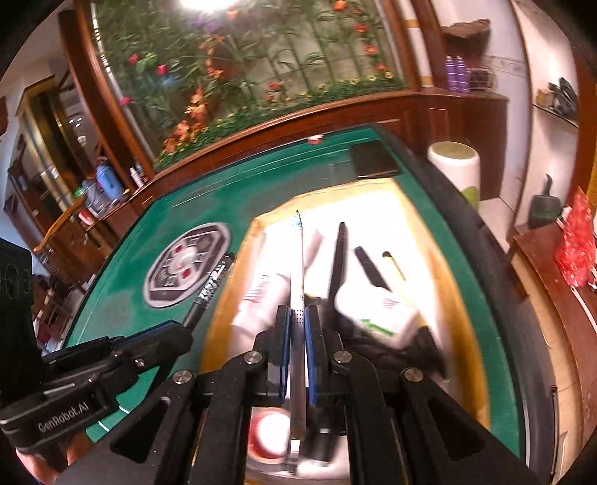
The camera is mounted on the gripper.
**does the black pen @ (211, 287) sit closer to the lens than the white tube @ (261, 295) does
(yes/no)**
Yes.

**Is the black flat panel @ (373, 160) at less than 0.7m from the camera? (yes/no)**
Yes.

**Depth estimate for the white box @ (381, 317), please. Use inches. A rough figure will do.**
Around 5in.

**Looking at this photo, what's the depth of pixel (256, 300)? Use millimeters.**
Around 198mm.

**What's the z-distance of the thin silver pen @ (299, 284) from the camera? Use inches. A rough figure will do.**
Around 5in.

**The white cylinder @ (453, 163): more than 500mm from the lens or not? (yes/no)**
Yes.

